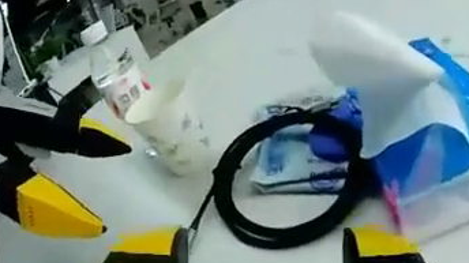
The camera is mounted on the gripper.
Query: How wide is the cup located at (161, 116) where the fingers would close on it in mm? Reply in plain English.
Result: Just about 56 mm.
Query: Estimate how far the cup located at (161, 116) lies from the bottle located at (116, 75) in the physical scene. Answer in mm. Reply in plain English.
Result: Looks like 94 mm.
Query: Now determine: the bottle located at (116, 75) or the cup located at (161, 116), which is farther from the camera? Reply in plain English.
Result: The farther one is the bottle.
